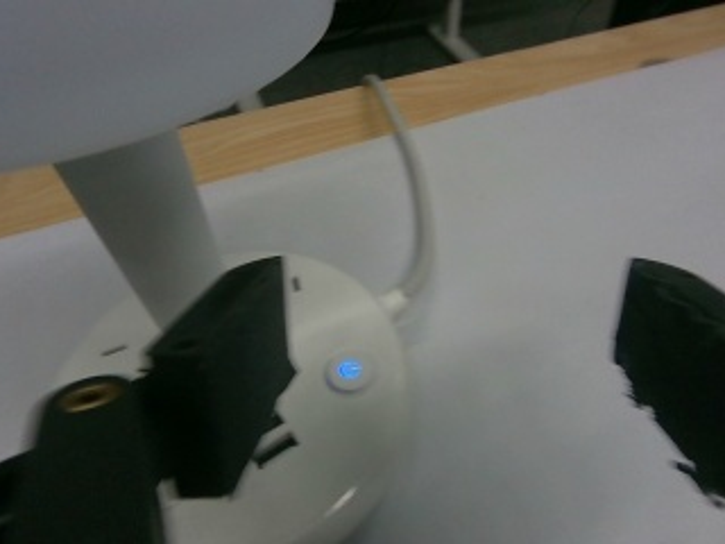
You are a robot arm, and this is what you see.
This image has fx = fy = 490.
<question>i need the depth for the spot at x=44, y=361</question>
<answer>approx. 209 millimeters</answer>
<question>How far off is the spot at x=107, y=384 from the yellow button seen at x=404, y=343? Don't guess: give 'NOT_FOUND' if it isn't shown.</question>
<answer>NOT_FOUND</answer>
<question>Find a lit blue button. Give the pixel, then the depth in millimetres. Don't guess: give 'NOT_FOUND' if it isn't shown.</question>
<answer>x=345, y=370, 166 millimeters</answer>
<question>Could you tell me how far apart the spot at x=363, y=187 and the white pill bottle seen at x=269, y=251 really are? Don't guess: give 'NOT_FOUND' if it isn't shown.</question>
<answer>NOT_FOUND</answer>
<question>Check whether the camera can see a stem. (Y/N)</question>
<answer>Y</answer>
